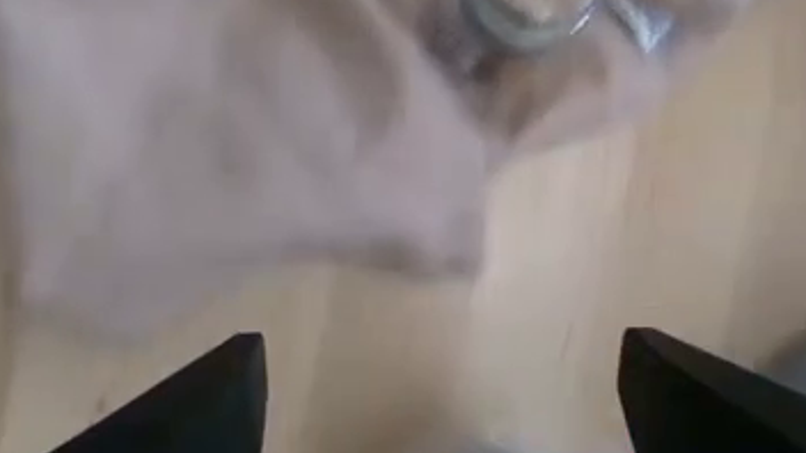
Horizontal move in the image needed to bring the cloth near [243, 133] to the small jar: right.
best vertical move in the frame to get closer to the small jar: up
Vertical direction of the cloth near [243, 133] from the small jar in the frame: down
